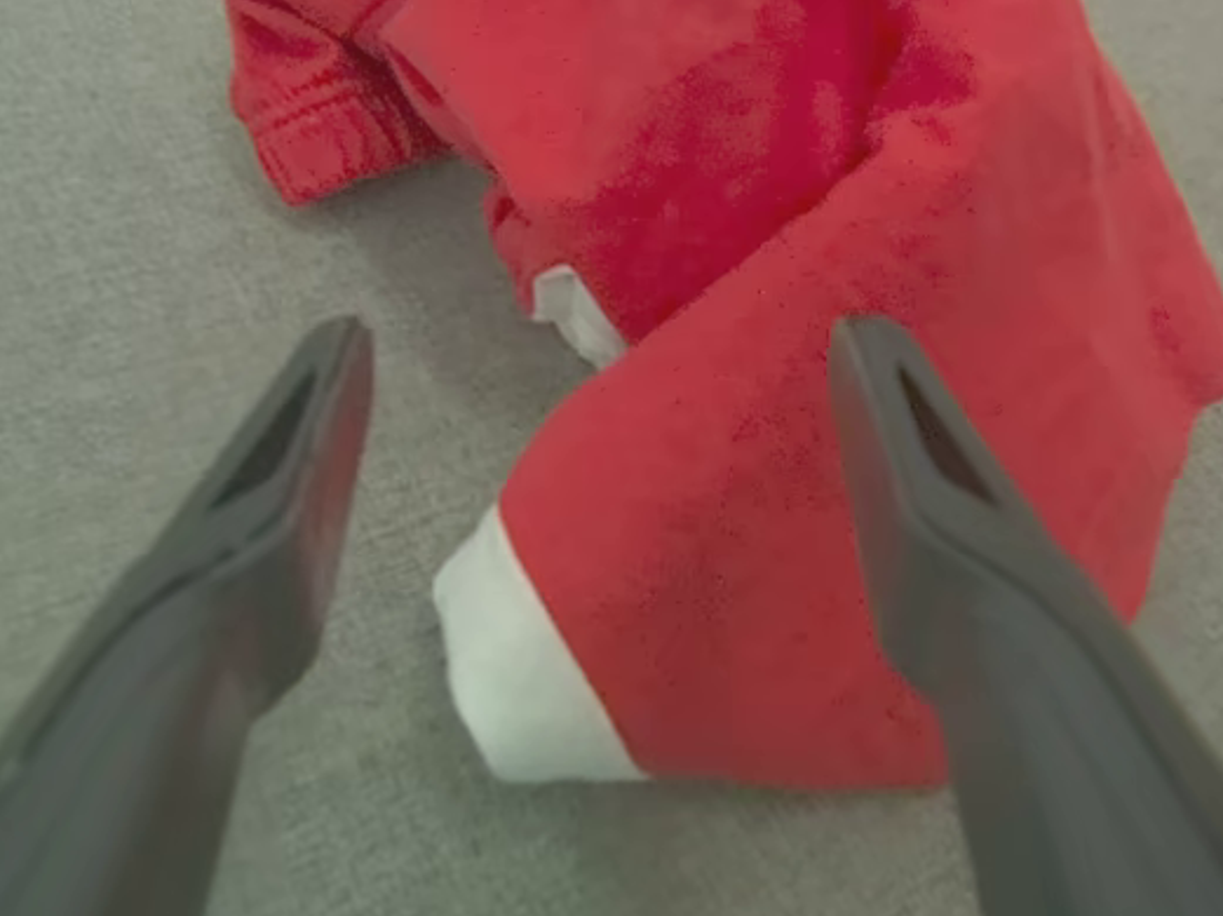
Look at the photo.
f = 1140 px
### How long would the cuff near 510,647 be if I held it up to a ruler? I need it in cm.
2.9 centimetres

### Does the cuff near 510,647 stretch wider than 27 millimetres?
no

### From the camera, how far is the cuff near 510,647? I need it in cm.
12.8 centimetres

